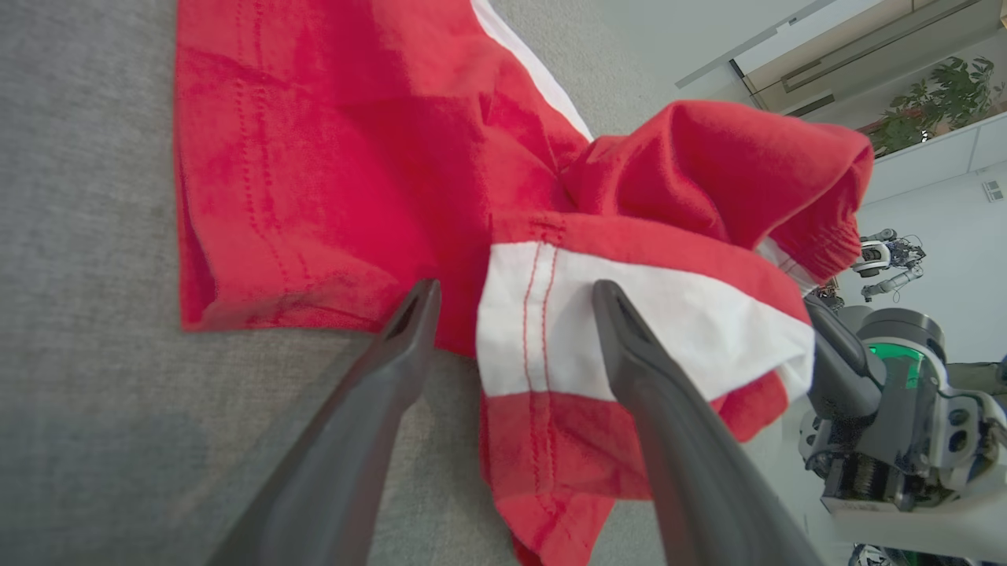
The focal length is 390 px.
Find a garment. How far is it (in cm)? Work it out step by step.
Position in the image: (389, 159)
Endpoints: (176, 164), (805, 389)
Size in the image = sqrt((805 - 176)^2 + (389 - 164)^2) = 668 px
Real size: about 17.6 cm
Distance from the camera = focal length * real size / size in the image = 390 * 17.6 / 668 = 10.3 cm
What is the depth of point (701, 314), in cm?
10.3
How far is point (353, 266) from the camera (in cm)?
9.4
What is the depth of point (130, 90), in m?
0.079
